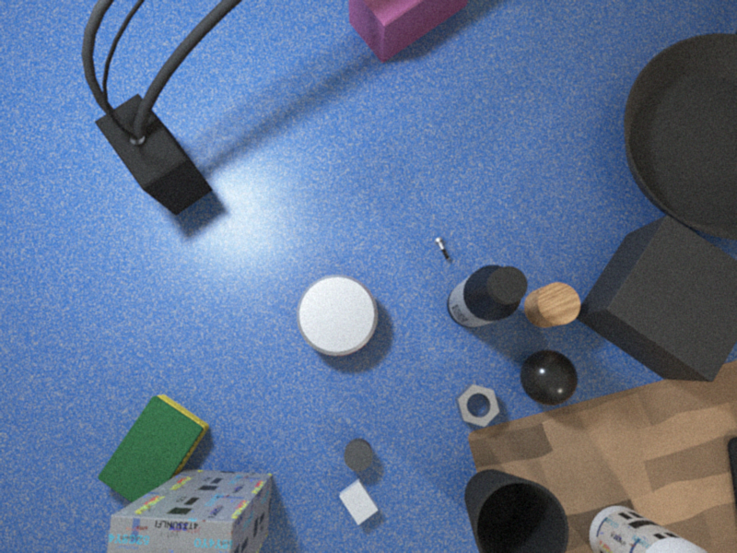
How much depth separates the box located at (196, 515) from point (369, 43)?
0.223 metres.
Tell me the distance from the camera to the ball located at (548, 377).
0.504 metres.
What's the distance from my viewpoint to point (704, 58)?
0.598 metres.
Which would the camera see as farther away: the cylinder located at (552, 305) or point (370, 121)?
Point (370, 121).
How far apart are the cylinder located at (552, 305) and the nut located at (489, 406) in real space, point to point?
0.124 metres.
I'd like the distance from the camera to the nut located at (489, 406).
0.536 metres.
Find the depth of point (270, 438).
0.545 metres.
